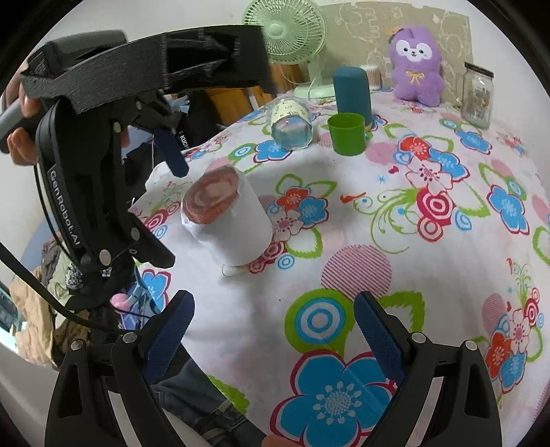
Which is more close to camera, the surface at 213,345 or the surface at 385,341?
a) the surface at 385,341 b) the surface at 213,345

a) the surface at 385,341

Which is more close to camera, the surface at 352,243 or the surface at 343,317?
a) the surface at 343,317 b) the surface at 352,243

a) the surface at 343,317

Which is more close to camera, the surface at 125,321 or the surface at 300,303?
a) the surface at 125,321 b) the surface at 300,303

b) the surface at 300,303

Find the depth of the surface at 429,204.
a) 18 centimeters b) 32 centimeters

a) 18 centimeters

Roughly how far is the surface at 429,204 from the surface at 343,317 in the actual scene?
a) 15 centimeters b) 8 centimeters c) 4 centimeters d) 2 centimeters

a) 15 centimeters

